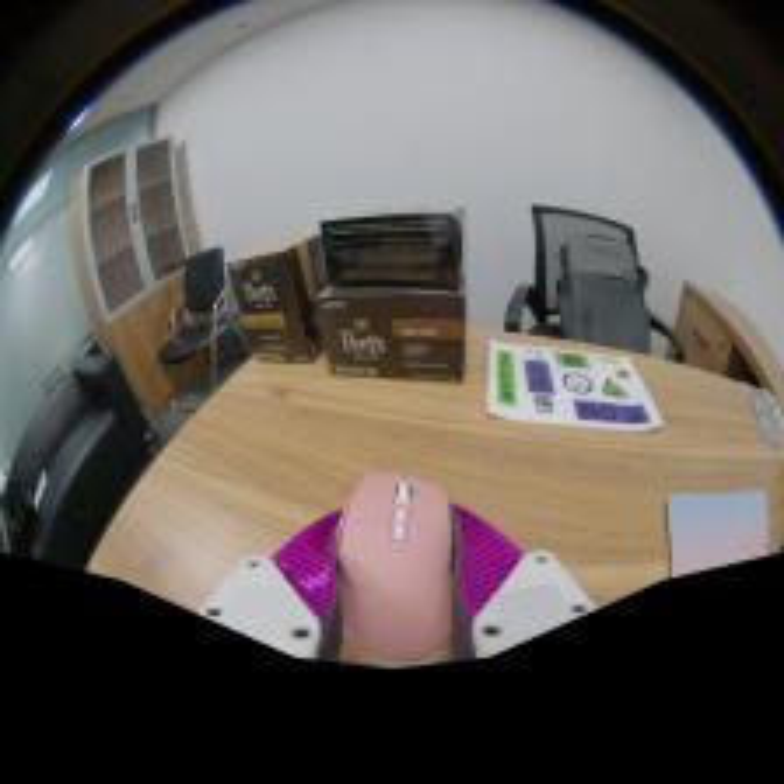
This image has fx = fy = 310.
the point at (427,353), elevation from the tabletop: 1.4 inches
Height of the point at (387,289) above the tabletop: 4.0 inches
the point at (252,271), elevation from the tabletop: 5.3 inches
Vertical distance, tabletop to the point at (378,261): 5.1 inches
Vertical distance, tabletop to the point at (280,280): 4.6 inches
